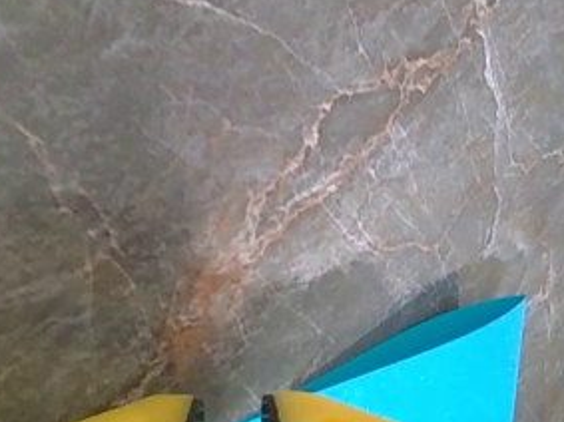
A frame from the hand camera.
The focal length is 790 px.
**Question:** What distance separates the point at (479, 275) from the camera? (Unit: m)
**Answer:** Approximately 0.137m.

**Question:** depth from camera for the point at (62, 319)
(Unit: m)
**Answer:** Around 0.081m.

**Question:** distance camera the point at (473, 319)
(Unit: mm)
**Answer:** Close to 132mm.

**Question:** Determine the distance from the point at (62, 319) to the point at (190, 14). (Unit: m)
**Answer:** 0.035m

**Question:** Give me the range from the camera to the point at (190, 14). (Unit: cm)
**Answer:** It's roughly 8.3cm from the lens.

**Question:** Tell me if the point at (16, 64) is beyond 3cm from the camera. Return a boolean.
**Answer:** true

